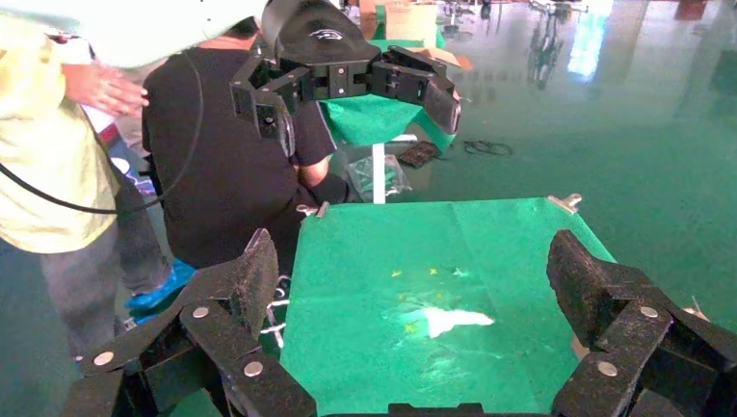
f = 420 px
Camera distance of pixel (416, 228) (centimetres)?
about 87.5 centimetres
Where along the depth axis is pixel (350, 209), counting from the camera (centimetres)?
about 94.9 centimetres
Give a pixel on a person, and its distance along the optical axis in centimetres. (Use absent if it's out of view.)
(223, 163), 99.2 centimetres
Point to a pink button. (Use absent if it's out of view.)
absent
